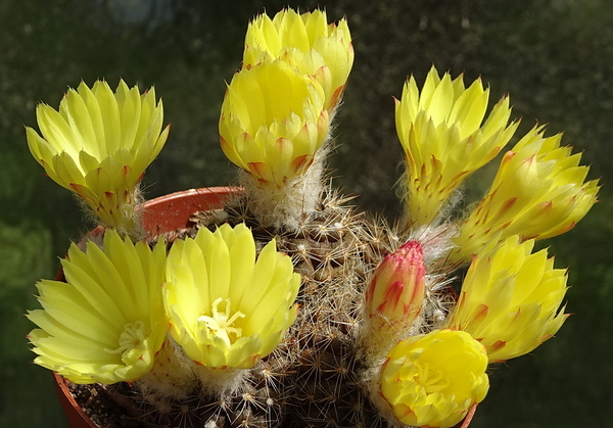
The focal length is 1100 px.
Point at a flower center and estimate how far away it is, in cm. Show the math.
Location: (223, 322)
Edge pixels: (213, 302), (235, 339)
Span in pixels = sqrt((235 - 213)^2 + (339 - 302)^2) = 43 px
Real span: about 1.1 cm
Distance from the camera = focal length * real span / span in pixels = 1100 * 1.1 / 43 = 28.1 cm
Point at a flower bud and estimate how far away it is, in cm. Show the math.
Location: (396, 289)
Edge pixels: (381, 332), (414, 241)
Span in pixels = sqrt((414 - 381)^2 + (332 - 241)^2) = 97 px
Real span: about 2.5 cm
Distance from the camera = focal length * real span / span in pixels = 1100 * 2.5 / 97 = 28.4 cm
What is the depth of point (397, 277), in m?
0.28
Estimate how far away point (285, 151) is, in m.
0.29
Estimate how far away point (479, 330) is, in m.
0.28
